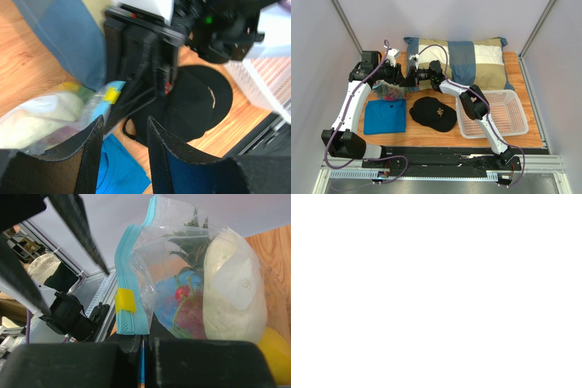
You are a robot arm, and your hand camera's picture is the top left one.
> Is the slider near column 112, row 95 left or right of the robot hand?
Left.
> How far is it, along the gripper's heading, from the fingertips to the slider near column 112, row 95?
About 1.2 in.
